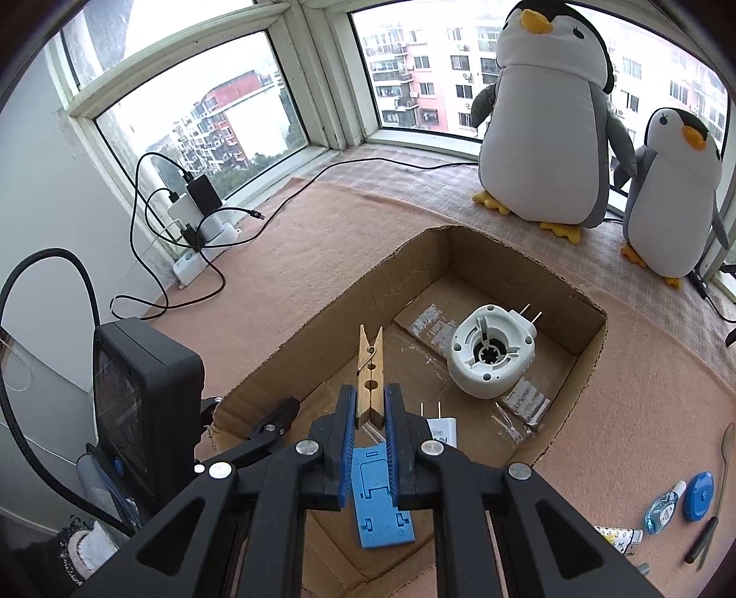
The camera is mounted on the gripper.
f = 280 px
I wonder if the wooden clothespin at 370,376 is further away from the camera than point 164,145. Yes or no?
no
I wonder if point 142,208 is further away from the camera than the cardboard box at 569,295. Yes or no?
yes
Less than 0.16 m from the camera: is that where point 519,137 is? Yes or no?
no
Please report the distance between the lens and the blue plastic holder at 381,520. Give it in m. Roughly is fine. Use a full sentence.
Seen from the camera, the blue plastic holder at 381,520 lies at a depth of 0.16 m.
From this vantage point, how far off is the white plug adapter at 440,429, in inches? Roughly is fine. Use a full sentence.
From the lens, the white plug adapter at 440,429 is about 7 in away.
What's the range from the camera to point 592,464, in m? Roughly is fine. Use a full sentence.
From the lens, point 592,464 is about 0.15 m away.
